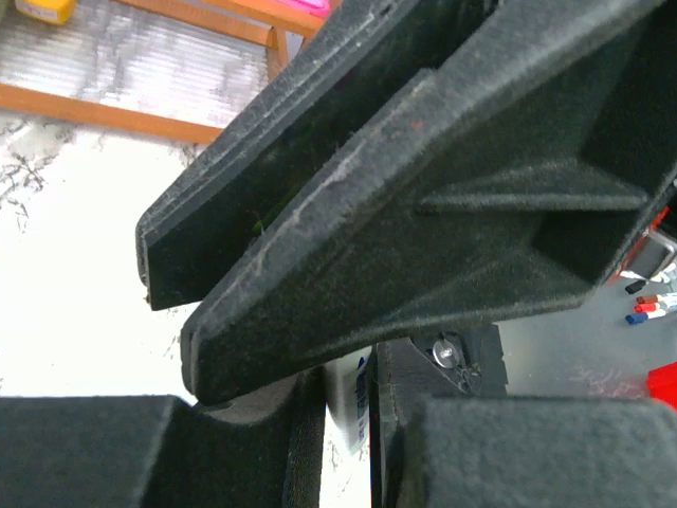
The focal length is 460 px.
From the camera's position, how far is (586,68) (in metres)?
0.067

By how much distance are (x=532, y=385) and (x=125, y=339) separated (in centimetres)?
38.6

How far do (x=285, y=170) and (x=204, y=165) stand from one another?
0.011 m

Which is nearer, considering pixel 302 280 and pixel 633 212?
pixel 302 280

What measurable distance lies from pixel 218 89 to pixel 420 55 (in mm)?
469

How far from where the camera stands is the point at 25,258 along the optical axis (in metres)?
0.336

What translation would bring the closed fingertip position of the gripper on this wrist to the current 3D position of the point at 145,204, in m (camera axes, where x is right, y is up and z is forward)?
(-0.164, 0.061, 0.245)

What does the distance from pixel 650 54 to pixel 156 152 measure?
41.8 cm

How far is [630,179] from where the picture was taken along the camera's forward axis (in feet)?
0.254

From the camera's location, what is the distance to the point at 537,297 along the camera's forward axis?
85 millimetres

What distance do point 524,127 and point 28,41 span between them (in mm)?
489

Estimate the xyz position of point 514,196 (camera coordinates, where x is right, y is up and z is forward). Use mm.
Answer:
(27, 9, 68)

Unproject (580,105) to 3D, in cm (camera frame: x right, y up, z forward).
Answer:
(4.0, 2.4, 7.2)

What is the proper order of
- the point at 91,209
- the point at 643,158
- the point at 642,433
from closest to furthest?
the point at 642,433
the point at 643,158
the point at 91,209

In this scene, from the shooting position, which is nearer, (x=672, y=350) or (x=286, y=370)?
(x=286, y=370)

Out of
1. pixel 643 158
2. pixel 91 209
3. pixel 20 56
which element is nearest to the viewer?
pixel 643 158

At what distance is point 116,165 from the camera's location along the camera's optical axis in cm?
40.2

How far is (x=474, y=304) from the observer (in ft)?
0.262

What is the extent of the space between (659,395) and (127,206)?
2.016 ft

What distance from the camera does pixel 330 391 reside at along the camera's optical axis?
0.110m

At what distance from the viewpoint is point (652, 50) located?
0.224ft

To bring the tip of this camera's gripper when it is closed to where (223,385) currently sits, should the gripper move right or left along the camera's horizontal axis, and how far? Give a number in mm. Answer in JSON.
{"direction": "left", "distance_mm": 19}

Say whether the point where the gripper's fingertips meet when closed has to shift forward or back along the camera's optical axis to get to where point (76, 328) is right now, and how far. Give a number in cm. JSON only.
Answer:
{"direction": "forward", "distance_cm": 17.7}

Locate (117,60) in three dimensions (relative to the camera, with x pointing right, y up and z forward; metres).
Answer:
(-0.209, 0.184, 0.454)

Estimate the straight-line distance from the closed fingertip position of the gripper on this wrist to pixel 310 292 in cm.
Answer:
9.4

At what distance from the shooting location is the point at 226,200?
63mm

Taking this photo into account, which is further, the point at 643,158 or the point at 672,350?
the point at 672,350
